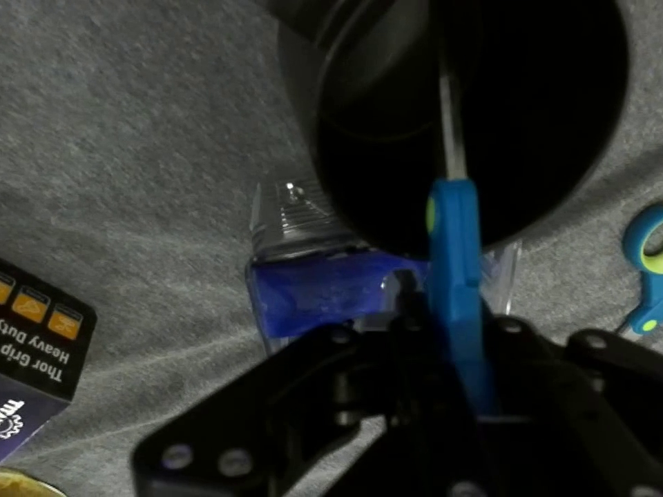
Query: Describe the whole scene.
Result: A black gripper holds a blue-handled tool with its metal end over a large dark cup on grey fabric. A clear plastic package with a blue section lies beneath, and a dark printed box sits to the left. Another blue and yellow-green handle is at the right edge, and part of a yellowish round item shows in the bottom-left corner.
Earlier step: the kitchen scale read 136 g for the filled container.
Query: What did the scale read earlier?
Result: The scale read 136 g.
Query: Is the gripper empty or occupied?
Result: Occupied
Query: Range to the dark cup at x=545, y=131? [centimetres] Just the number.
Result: 15.8
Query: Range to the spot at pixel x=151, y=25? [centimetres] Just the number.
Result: 19.6
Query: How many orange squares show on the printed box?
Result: Three, one partly cut off
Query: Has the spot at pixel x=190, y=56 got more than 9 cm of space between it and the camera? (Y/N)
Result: Y
